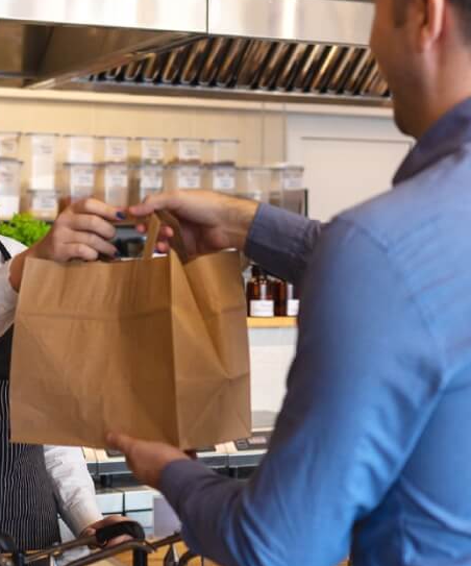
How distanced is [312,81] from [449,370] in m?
3.04

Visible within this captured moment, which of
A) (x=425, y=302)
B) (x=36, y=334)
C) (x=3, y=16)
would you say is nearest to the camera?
(x=425, y=302)

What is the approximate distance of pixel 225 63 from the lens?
3835mm

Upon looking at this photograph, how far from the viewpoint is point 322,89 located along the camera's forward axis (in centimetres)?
403

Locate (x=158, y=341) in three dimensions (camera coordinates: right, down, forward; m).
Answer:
(-0.09, 0.07, 1.50)

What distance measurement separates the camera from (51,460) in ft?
7.41

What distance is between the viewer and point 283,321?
4375 millimetres

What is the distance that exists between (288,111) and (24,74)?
110 inches

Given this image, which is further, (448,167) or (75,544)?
(75,544)

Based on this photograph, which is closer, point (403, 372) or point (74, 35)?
point (403, 372)

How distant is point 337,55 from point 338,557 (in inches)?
116

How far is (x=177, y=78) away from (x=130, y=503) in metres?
1.35

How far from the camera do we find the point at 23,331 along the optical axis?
155 centimetres

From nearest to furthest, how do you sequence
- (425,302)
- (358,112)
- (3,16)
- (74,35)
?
(425,302)
(3,16)
(74,35)
(358,112)

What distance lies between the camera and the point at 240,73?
12.7 feet

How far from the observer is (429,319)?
1.04m

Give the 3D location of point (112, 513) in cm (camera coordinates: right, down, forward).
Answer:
(-31, 58, 319)

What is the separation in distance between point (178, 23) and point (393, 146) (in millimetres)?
4138

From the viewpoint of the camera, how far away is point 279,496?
1096mm

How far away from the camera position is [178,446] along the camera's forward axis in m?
1.47

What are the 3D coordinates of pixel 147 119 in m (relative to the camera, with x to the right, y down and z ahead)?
(-0.42, -0.78, 6.09)

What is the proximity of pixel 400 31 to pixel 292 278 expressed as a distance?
0.55 meters

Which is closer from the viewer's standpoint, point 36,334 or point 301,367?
point 301,367
